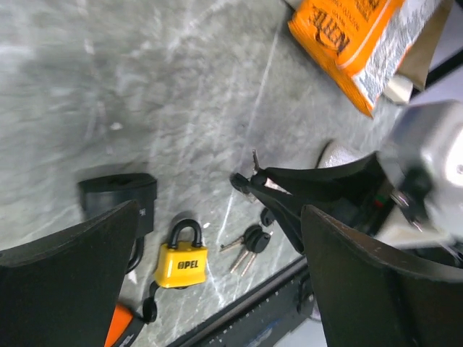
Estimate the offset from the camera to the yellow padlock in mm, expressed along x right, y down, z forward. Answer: (-45, 82, 266)
